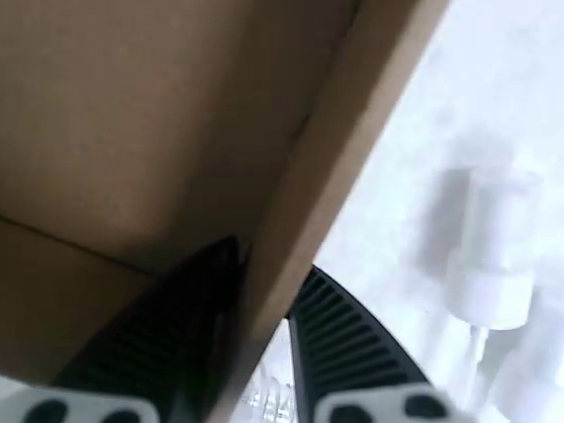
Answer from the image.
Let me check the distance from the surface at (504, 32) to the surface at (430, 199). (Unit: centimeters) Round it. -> approximately 5 centimeters
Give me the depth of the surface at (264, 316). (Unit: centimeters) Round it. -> approximately 10 centimeters
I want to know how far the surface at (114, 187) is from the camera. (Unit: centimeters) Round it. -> approximately 14 centimeters
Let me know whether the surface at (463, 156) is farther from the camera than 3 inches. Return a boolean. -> true
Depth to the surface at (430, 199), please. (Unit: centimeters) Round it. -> approximately 15 centimeters
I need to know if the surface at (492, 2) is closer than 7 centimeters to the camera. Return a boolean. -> false
